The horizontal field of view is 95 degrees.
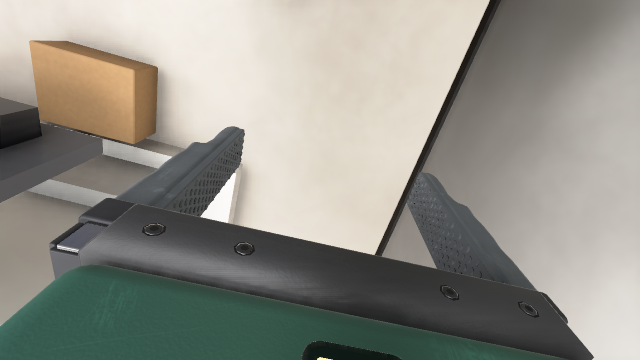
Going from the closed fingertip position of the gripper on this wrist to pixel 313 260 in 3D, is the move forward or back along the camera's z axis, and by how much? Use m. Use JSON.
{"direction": "back", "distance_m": 0.116}

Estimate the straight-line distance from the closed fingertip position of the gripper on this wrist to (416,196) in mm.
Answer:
56

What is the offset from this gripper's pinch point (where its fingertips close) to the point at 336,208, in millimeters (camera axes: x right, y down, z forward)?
(16, 46, 210)

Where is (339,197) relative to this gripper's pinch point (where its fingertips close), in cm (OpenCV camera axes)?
(2.0, 3.1, 20.3)

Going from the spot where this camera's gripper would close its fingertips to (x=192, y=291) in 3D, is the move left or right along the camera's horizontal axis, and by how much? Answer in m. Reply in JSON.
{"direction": "left", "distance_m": 0.029}

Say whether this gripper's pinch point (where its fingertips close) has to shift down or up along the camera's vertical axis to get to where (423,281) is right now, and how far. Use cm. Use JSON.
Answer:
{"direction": "down", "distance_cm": 3.3}

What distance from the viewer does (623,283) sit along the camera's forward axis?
392 mm

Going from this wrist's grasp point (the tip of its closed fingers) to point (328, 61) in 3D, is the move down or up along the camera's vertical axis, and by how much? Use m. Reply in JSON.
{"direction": "up", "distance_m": 0.121}

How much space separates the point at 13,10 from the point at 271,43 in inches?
10.77

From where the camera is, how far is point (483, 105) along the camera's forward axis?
83.0 centimetres

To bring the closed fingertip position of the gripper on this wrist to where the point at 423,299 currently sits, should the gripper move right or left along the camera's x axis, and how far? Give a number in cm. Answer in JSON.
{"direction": "right", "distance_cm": 1.8}

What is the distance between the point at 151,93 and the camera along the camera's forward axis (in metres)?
0.326

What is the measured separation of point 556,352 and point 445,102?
3.650ft

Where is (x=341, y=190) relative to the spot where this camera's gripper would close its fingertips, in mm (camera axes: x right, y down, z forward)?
(22, 21, 198)

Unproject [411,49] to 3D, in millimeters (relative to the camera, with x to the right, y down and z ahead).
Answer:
(97, -138, 310)

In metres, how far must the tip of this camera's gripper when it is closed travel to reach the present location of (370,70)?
0.182

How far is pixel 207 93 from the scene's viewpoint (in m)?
0.337

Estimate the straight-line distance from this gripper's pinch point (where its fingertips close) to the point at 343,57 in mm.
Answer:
181

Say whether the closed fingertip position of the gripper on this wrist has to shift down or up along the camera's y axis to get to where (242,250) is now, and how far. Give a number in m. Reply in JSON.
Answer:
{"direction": "down", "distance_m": 0.024}

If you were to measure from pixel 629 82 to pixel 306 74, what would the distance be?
513 mm
